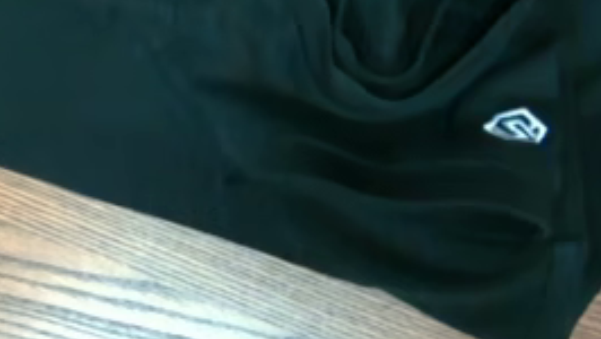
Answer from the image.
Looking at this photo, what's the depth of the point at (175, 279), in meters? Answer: 0.353 m
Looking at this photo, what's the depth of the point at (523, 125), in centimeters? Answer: 27.6 cm
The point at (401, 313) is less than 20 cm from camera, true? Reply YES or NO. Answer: NO
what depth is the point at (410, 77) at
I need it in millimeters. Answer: 285 mm
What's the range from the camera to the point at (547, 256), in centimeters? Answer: 27.4 cm
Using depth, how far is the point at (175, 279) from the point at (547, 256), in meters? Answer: 0.165 m
